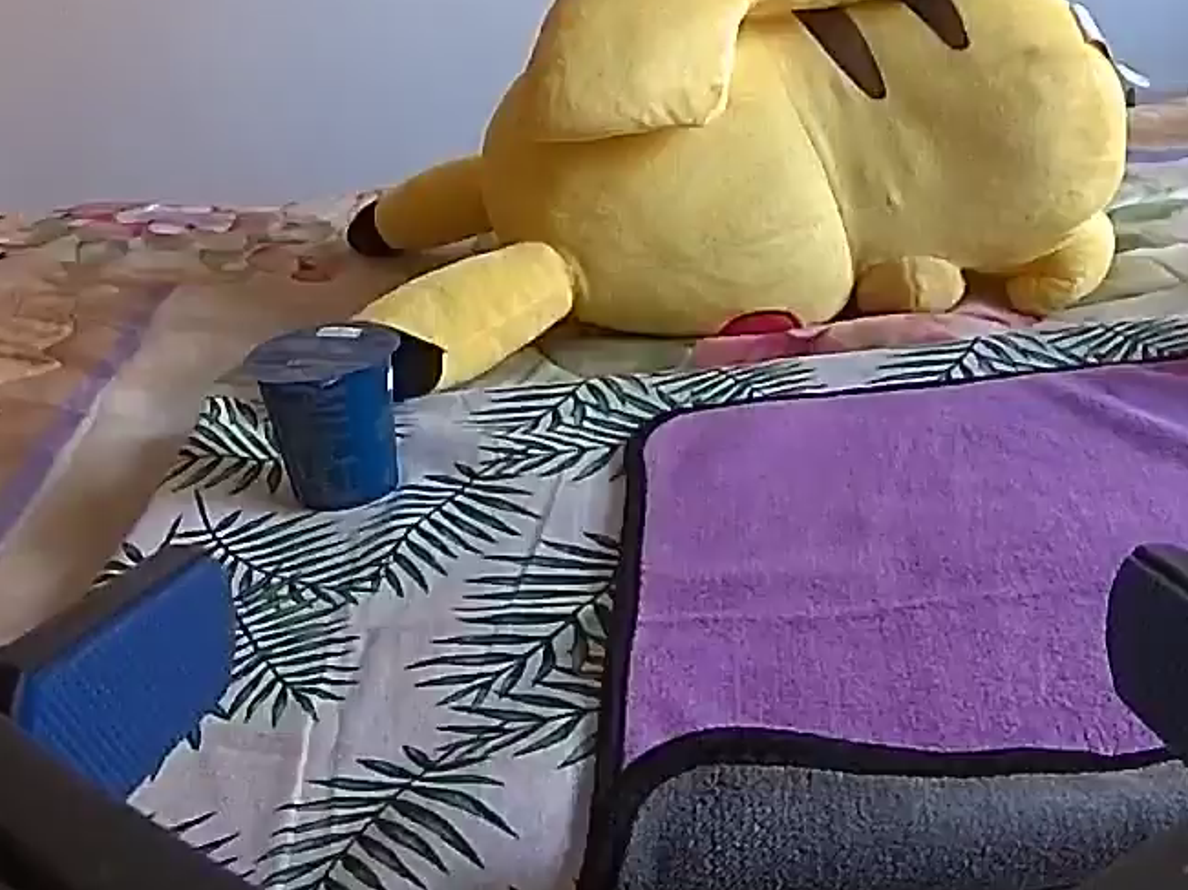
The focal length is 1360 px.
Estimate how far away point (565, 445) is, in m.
0.623
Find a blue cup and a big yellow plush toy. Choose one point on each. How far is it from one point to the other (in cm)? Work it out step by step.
Blue cup: at (326, 382), depth ≈ 55.9 cm
Big yellow plush toy: at (722, 136), depth ≈ 76.1 cm
Offset across the image ≈ 21.0 cm
Depth offset = 76.1 - 55.9 = 20.2 cm
Distance = √(offset across the image² + depth offset²) = √(21.0² + 20.2²) = 29.1 cm
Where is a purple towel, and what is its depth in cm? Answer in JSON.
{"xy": [865, 580], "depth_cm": 48.4}
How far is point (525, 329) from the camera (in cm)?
73.4
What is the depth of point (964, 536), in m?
0.508
